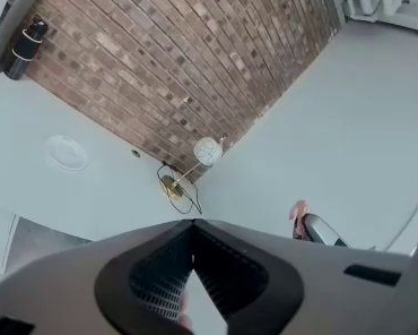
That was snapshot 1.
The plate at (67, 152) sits 45.5 cm from the camera.
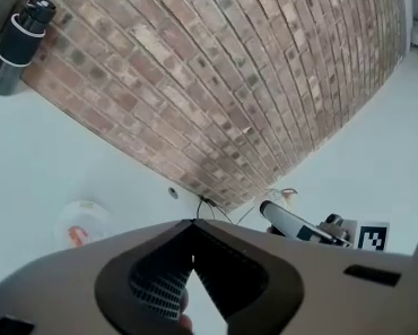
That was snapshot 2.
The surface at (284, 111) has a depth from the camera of 68.1 cm.
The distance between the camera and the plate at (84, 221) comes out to 31.6 cm.
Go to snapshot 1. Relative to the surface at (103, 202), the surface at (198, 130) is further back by 54.2 cm.
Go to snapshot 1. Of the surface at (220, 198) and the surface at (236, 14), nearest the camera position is the surface at (236, 14).
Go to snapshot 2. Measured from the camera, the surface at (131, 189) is 51.7 cm away.
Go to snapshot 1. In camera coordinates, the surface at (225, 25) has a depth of 67.8 cm.
